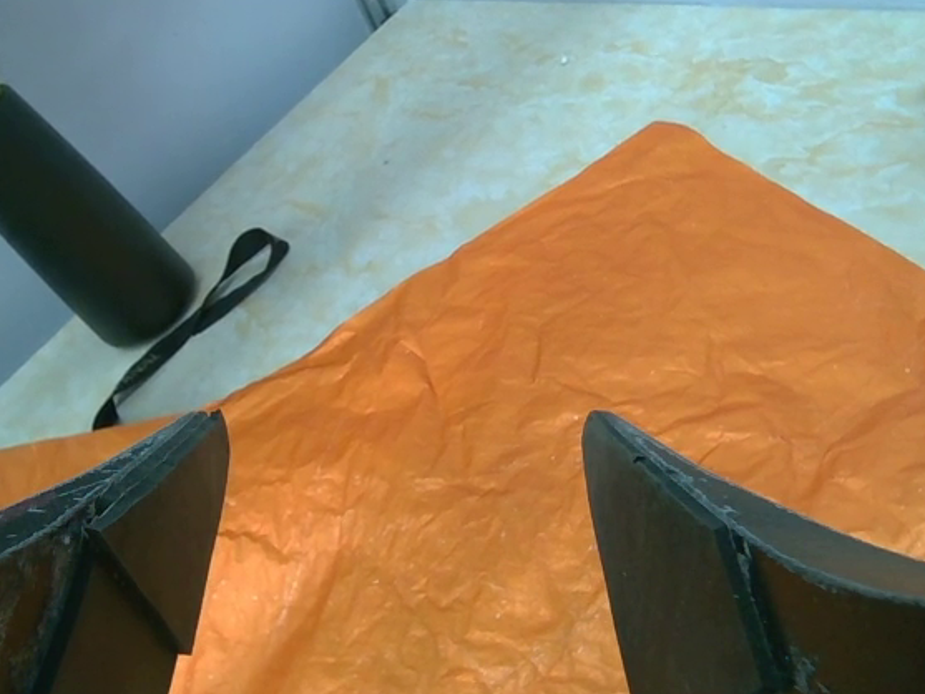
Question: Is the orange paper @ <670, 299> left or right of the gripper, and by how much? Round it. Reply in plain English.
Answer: Compared with the fingertips, the orange paper @ <670, 299> sits off to the side by 16 centimeters to the right.

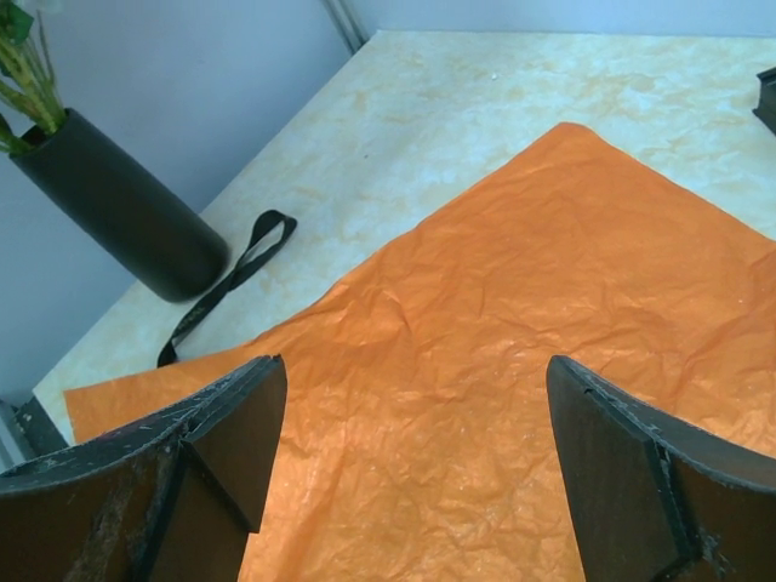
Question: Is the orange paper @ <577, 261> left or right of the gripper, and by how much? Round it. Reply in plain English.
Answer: Compared with the fingertips, the orange paper @ <577, 261> sits off to the side by 13 centimeters to the right.

